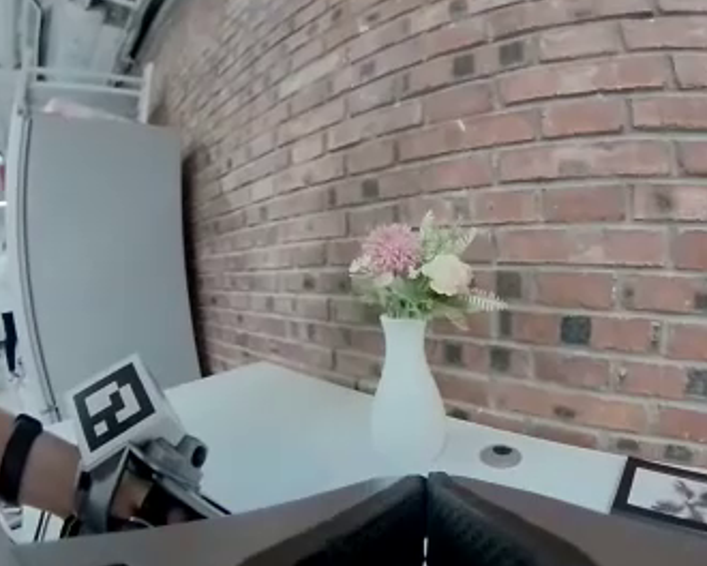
farthest of point 172,277 and the brick wall located at 701,125: Point 172,277
farthest of point 431,146 and point 551,374: Point 431,146
farthest of point 221,485 and point 256,84: Point 256,84
farthest of point 140,451 and point 157,149: Point 157,149
est. distance the brick wall located at 701,125 to point 256,84: 102.1 centimeters
